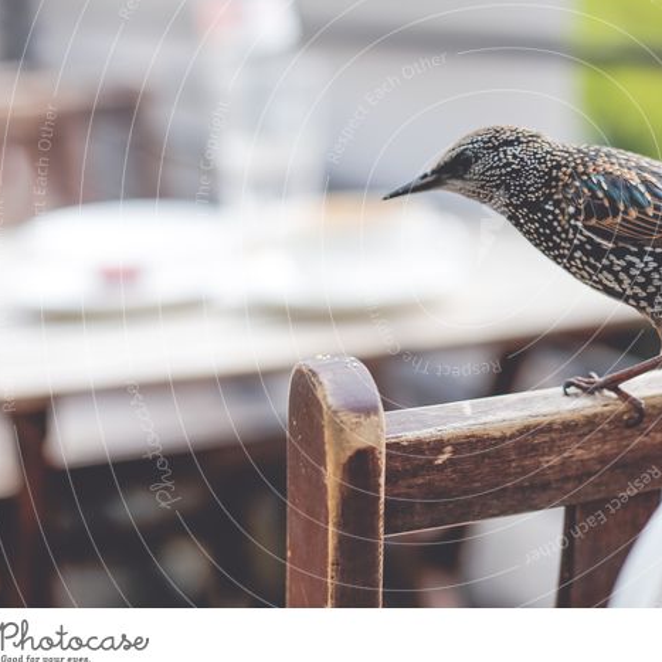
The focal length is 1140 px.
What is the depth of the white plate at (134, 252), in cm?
123.1
